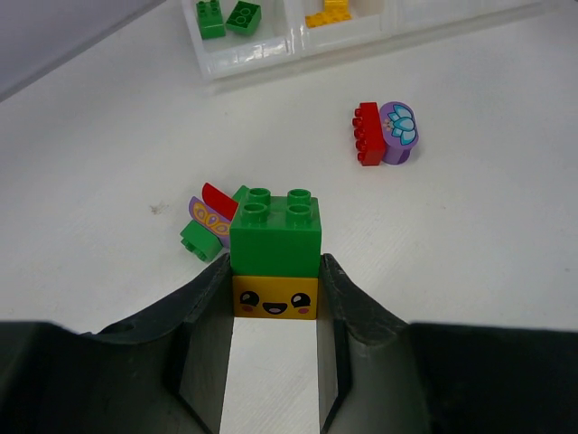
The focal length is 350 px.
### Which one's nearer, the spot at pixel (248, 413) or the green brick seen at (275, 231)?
the green brick seen at (275, 231)

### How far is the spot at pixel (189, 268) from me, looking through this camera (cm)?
35.0 cm

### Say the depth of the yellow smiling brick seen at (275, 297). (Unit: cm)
12.8 cm

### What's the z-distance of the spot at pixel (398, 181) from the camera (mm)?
385 mm

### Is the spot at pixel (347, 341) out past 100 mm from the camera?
nope

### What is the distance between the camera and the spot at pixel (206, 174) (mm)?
390 mm

